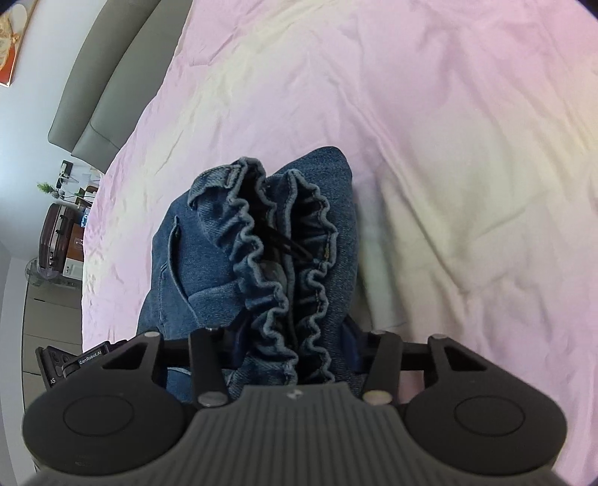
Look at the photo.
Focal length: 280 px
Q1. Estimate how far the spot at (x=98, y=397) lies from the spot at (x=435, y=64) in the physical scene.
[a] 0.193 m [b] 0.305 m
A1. b

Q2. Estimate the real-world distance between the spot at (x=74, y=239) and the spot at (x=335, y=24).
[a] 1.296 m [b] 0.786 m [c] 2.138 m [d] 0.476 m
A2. c

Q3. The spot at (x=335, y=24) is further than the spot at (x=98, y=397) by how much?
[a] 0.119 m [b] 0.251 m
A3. b

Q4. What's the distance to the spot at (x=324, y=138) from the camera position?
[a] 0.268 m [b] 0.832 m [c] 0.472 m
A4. a

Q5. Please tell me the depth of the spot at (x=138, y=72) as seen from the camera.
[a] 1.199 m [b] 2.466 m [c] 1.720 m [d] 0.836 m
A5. d

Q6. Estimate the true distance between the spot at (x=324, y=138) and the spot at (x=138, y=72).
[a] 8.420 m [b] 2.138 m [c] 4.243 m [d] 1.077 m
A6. d

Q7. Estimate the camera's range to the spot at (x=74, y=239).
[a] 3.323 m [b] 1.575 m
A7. b

